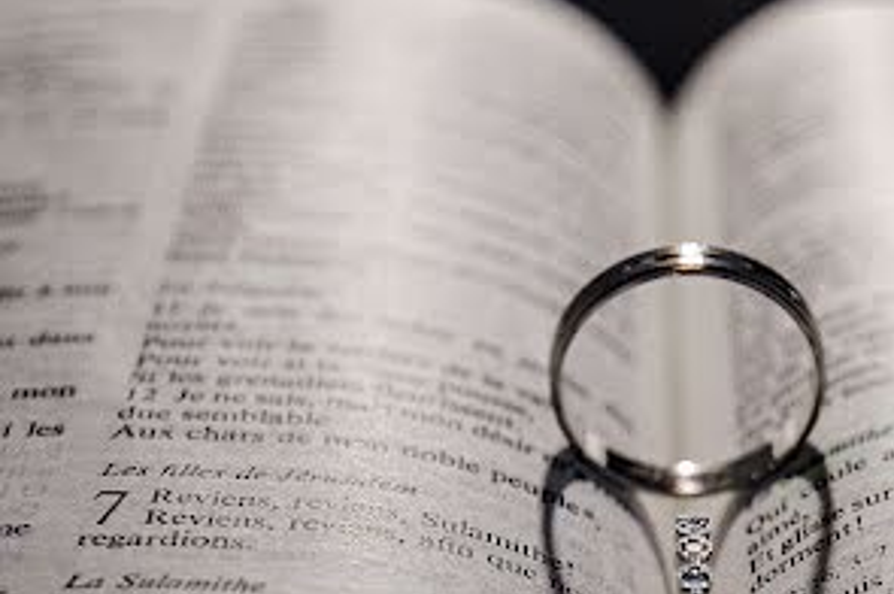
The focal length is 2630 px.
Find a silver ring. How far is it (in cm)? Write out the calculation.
Location: (689, 468)
Edge pixels: (662, 246), (716, 489)
Size in the image = sqrt((716 - 662)^2 + (489 - 246)^2) = 249 px
Physical size: about 1.9 cm
Distance = focal length * physical size / size in the image = 2630 * 1.9 / 249 = 20.1 cm
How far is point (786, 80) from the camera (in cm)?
23.9
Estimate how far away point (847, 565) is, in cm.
19.2
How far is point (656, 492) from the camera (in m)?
0.20
